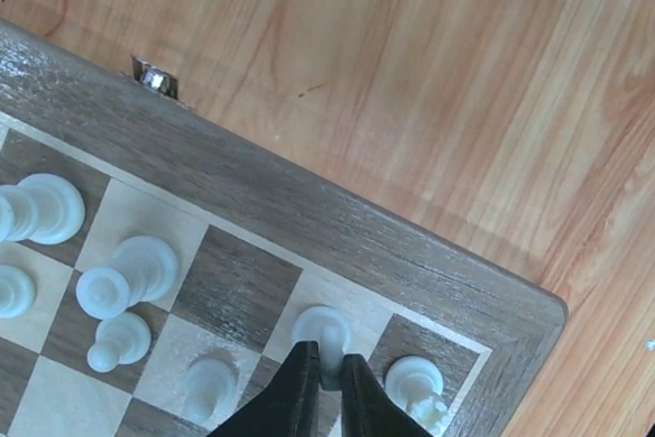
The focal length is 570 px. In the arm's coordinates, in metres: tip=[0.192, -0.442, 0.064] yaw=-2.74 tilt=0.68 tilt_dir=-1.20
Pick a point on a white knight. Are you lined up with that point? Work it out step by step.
White knight: pixel (412, 385)
Spot straight below the gripper: (330, 340)
Offset right in the image: about 0.026 m
Offset up in the image: about -0.013 m
Image right, in the arm's axes = (cos(yaw), sin(yaw)) = (cos(-2.74), sin(-2.74)) = (-0.920, -0.391)
Image up, in the arm's axes = (-sin(yaw), cos(yaw)) = (0.391, -0.920)
Move = offset right * image right + offset up * image up = 0.026 * (-0.920, -0.391) + (-0.013) * (0.391, -0.920) = (-0.029, 0.002) m
New position = tip + move = (0.192, -0.442) + (-0.029, 0.002) = (0.163, -0.440) m
Length of the move = sqrt((-0.029)^2 + 0.002^2) = 0.029 m
Lined up (within 0.02 m)? 0.029 >= 0.02, so no
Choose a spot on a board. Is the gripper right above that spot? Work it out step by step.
Board: pixel (215, 170)
Spot straight below the gripper: (330, 340)
Offset right in the image: about -0.033 m
Offset up in the image: about 0.050 m
Image right, in the arm's axes = (cos(yaw), sin(yaw)) = (cos(-2.74), sin(-2.74)) = (-0.920, -0.391)
Image up, in the arm's axes = (-sin(yaw), cos(yaw)) = (0.391, -0.920)
Move = offset right * image right + offset up * image up = -0.033 * (-0.920, -0.391) + 0.050 * (0.391, -0.920) = (0.050, -0.033) m
New position = tip + move = (0.192, -0.442) + (0.050, -0.033) = (0.242, -0.475) m
Length of the move = sqrt(0.050^2 + (-0.033)^2) = 0.060 m
Lined up (within 0.02 m)? 0.060 >= 0.02, so no
